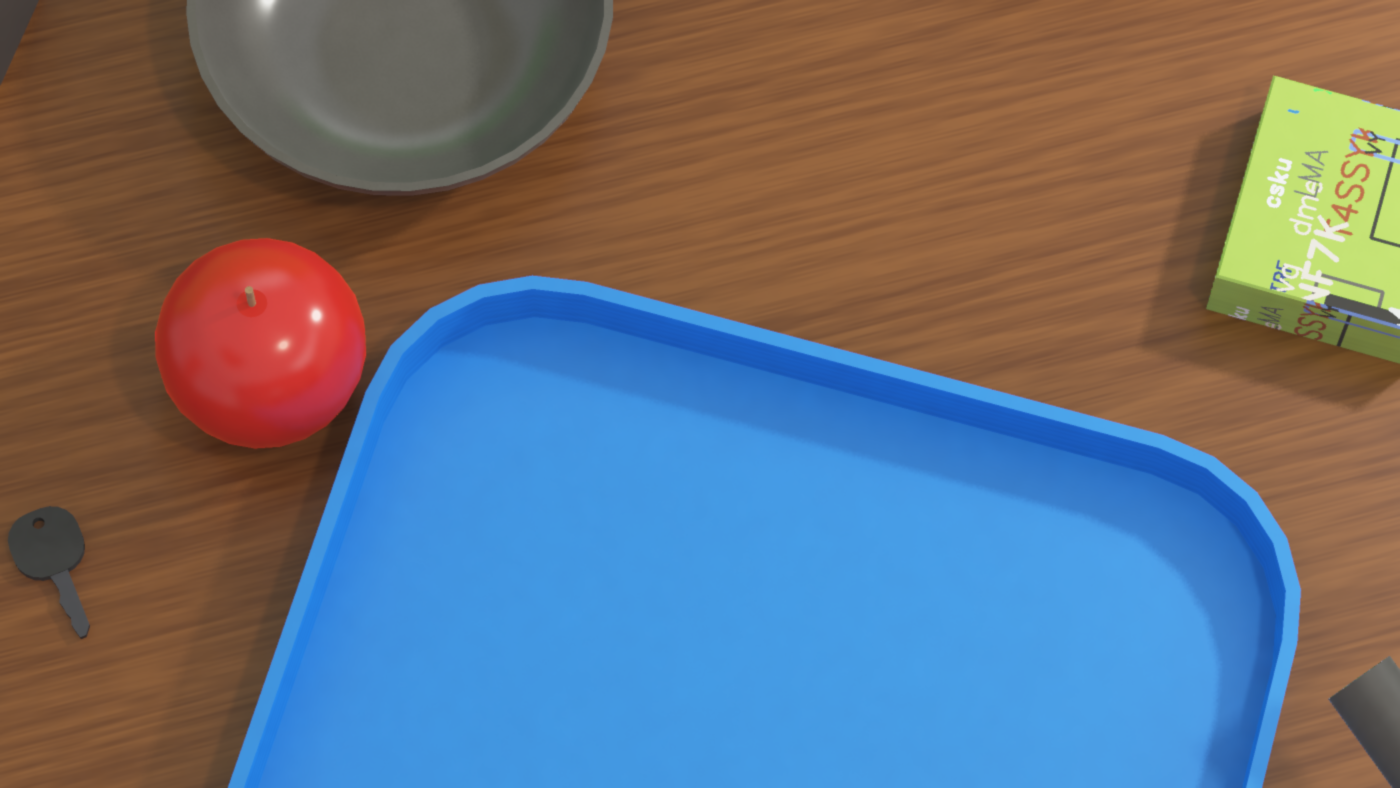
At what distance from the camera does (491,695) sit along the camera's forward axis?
1.293m

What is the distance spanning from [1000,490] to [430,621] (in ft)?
0.622

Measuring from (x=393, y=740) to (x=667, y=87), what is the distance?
9.81 inches

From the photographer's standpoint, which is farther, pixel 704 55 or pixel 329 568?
pixel 704 55

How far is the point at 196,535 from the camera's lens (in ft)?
4.319

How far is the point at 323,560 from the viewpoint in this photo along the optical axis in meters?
1.288

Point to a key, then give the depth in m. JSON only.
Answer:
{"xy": [51, 556], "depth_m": 1.310}

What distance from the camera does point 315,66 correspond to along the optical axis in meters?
1.379

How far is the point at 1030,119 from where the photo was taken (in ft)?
4.522

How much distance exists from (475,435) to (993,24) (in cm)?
23.2

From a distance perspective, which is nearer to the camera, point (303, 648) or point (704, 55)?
point (303, 648)

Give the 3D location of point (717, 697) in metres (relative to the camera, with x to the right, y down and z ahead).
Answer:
(0.006, 0.096, 1.293)

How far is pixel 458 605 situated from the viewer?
1304 mm

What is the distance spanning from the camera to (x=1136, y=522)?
1318 mm

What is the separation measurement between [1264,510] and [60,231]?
0.409m

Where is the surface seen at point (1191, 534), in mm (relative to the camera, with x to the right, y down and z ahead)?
(159, 45, 1316)

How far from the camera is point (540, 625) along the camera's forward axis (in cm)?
130.2
